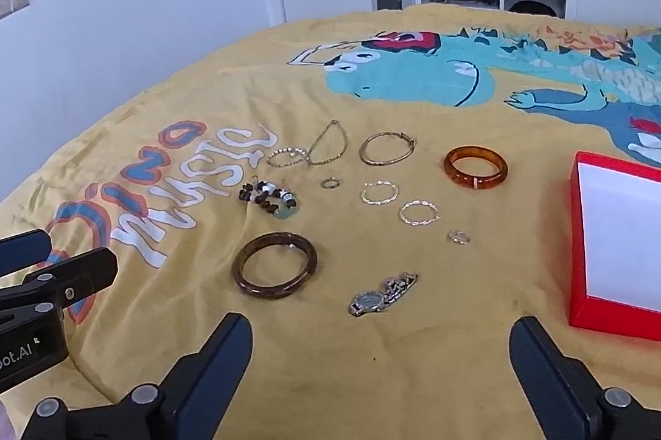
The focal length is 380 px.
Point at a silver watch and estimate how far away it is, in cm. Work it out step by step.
Pixel: (382, 293)
Endpoints: (350, 313), (416, 279)
Span in pixels = sqrt((416 - 350)^2 + (313 - 279)^2) = 74 px
Actual span ≈ 6.1 cm
Distance = focal length * actual span / span in pixels = 380 * 6.1 / 74 = 31.3 cm
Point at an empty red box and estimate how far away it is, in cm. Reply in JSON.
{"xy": [659, 250], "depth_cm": 30.3}
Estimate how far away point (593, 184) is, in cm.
37.9
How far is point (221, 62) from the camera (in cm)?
89.8
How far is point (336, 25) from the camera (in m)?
1.105
